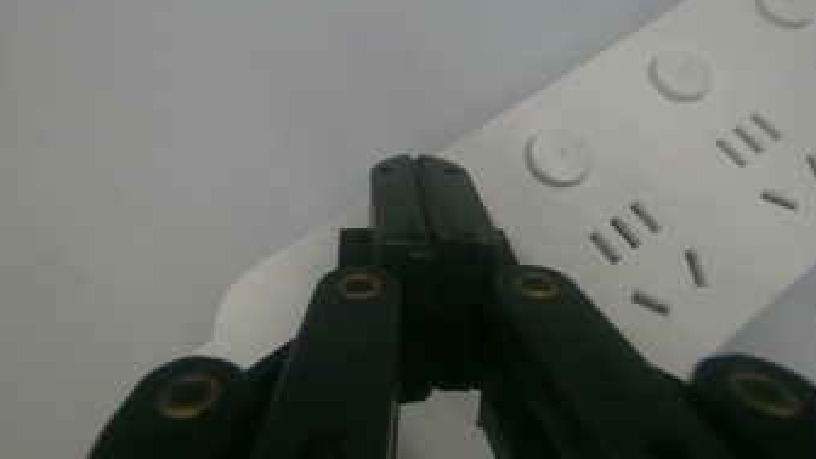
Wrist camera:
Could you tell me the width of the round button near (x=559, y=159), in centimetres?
1.4 centimetres
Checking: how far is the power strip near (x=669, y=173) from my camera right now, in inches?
4.8 inches
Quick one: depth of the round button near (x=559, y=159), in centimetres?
12.2 centimetres
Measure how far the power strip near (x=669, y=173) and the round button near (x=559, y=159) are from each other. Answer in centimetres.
2.6 centimetres
